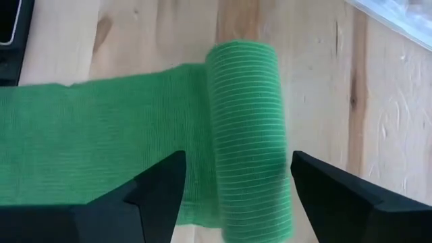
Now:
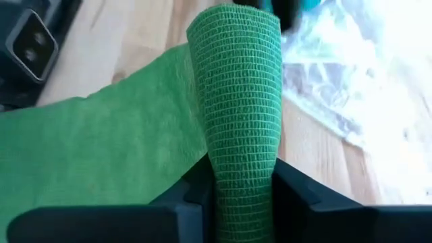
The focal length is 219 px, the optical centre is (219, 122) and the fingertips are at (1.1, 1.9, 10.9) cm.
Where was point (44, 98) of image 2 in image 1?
[26, 68]
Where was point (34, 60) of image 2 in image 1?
out of view
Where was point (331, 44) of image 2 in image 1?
out of view
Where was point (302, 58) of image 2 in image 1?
out of view
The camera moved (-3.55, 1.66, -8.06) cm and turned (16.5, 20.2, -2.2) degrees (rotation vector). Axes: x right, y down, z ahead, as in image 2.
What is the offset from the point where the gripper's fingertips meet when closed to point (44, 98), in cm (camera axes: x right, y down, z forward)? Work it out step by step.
In image 1: (26, 68)
Lens distortion: small
Without the rotation = (26, 68) rotated by (-16.5, -20.2, 2.2) degrees = (-164, 108)
Disparity in x = -164 - 44 = -208 px
Pixels from centre = -164 - 219 = -383 px
Depth = (focal length * move right - pixels from centre * move ahead) / disparity = (219 * (-3.55) - (-383) * (-8.06)) / (-208) = (-777.45 - 3086.98) / (-208) = -3864.43 / (-208) = 18.6 cm
Right of the camera: about -15.1 cm
Down from the camera: about -2.0 cm
From the fingertips = (right, down, depth) - fingertips = (-15.1, -2.0, 18.6) - (1.1, 1.9, 10.9) = (-16.2, -3.9, 7.7) cm
Would closing now pinch that exact spot? no
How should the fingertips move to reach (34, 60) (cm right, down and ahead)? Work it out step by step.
In image 1: out of view, so can't triangulate
Depth by eye: about 17.1 cm
Right of the camera: about -14.7 cm
Down from the camera: about -4.9 cm
From the fingertips = (right, down, depth) - fingertips = (-14.7, -4.9, 17.1) - (1.1, 1.9, 10.9) = (-15.8, -6.8, 6.2) cm
Would closing now pinch that exact spot? no
